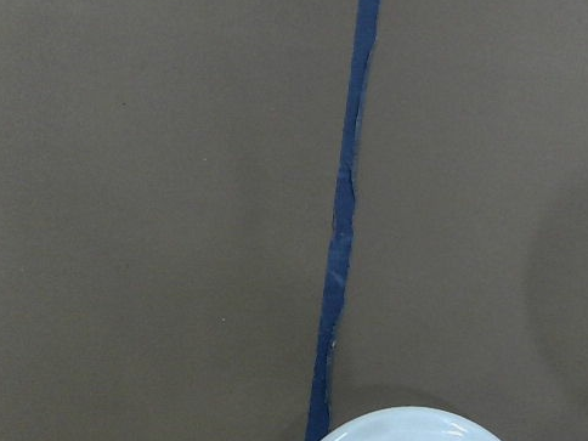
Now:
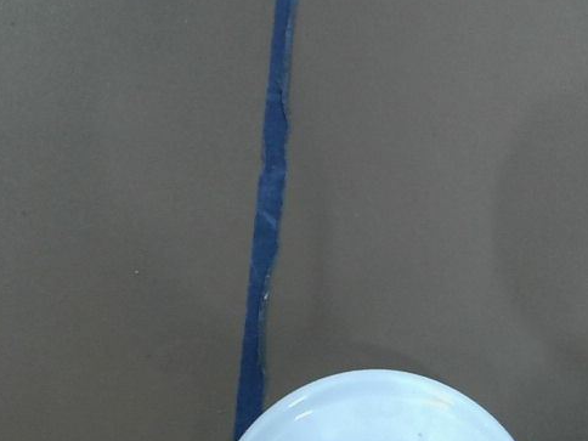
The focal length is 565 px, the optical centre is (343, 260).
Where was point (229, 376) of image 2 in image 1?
[299, 411]
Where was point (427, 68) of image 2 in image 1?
[471, 156]
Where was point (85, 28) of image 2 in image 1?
[186, 111]
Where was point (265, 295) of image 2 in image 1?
[332, 343]
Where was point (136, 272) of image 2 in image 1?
[222, 319]
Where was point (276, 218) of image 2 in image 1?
[343, 277]
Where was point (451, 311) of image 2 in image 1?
[488, 361]
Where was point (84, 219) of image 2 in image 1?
[179, 272]
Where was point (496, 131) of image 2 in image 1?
[528, 211]
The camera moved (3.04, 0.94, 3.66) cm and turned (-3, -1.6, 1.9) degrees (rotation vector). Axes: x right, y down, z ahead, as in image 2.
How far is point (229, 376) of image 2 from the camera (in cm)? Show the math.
Match in image 1: (299, 411)
Lens distortion: small
Corrected for the turn = (299, 411) rotated by (3, 1.6, -1.9) degrees = (320, 381)
Parallax in x = 320 − 229 = 91 px
Pixels from centre = 320 − 343 = -23 px
Depth = (focal length × move right − pixels from centre × move ahead) / parallax = (565 × 3.04 − (-23) × 3.66) / 91 = (1717.6 − (-84.18)) / 91 = 1801.78 / 91 = 19.8 cm
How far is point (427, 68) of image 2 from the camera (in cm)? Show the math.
Match in image 1: (471, 156)
Lens distortion: small
Corrected for the turn = (471, 156) rotated by (3, 1.6, -1.9) degrees = (485, 120)
Parallax in x = 485 − 427 = 58 px
Pixels from centre = 485 − 343 = 142 px
Depth = (focal length × move right − pixels from centre × move ahead) / parallax = (565 × 3.04 − 142 × 3.66) / 58 = (1717.6 − 519.72) / 58 = 1197.88 / 58 = 20.7 cm
